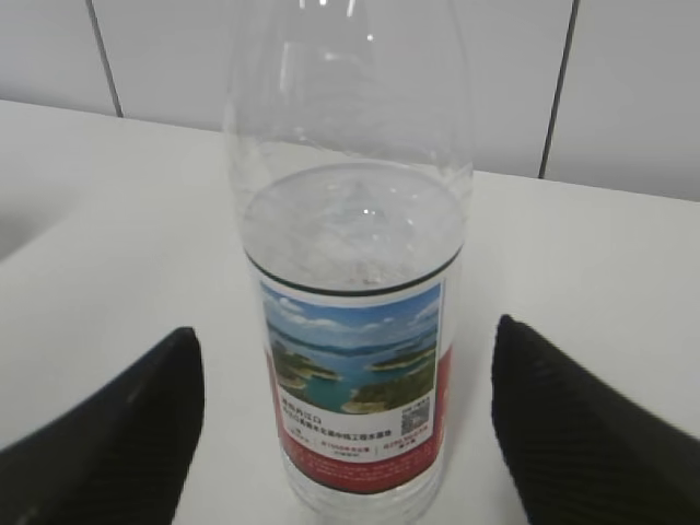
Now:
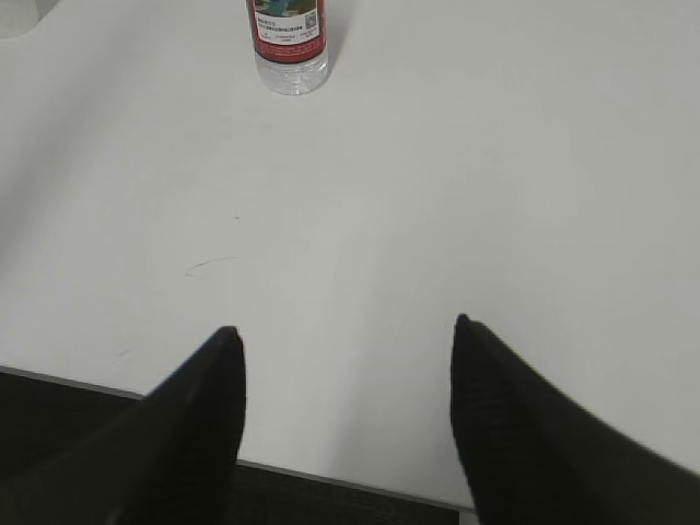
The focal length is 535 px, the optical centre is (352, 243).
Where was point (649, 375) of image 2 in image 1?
out of view
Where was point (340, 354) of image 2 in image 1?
out of view
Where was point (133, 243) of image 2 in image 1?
out of view
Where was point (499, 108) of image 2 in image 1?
out of view
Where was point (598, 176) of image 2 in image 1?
out of view
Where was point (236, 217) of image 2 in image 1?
out of view
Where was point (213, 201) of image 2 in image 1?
out of view
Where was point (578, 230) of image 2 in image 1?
out of view
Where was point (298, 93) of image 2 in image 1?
out of view
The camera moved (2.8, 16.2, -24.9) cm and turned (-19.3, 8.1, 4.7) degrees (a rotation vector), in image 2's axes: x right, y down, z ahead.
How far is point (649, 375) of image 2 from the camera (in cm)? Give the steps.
Same point in image 1: out of view, so can't triangulate
Estimated depth ≈ 31.0 cm
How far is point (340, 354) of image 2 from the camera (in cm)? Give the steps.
Same point in image 1: out of view, so can't triangulate
Estimated depth ≈ 31.8 cm
